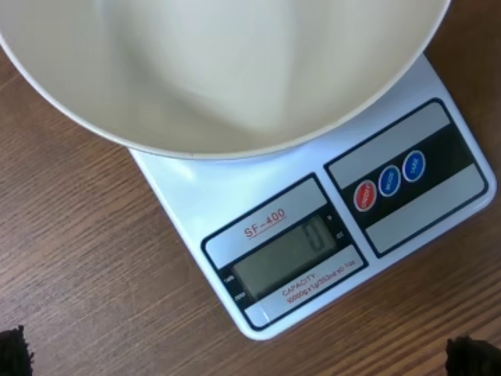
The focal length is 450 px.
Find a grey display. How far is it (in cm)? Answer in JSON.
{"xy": [306, 244], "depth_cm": 22.9}
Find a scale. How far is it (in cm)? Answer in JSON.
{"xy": [297, 219], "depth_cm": 22.8}
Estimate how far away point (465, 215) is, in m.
0.229
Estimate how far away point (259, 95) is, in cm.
21.0
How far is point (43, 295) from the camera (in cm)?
25.3
